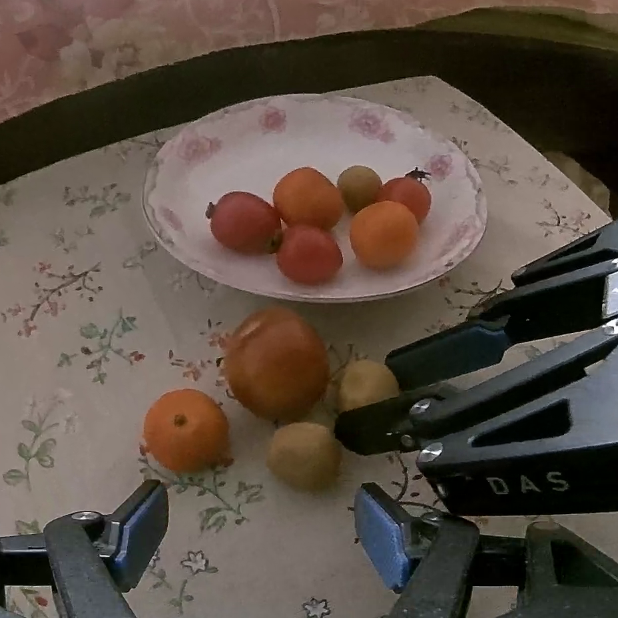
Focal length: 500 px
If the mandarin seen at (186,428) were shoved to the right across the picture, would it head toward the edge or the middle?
The middle
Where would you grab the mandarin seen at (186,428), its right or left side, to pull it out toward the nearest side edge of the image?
Left
